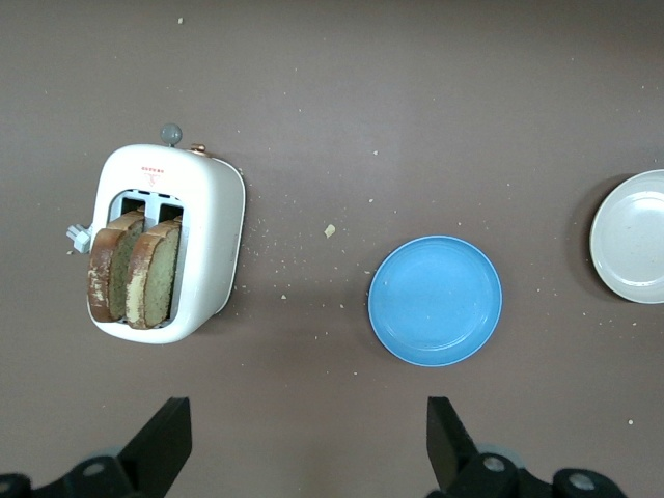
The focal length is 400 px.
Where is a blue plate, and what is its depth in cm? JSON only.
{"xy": [434, 293], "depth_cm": 60.9}
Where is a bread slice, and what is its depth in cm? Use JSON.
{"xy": [116, 239], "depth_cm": 38.7}
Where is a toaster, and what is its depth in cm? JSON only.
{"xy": [169, 182], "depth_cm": 42.8}
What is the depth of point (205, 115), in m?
0.576
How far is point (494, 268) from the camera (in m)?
0.611
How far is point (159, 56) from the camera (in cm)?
56.5
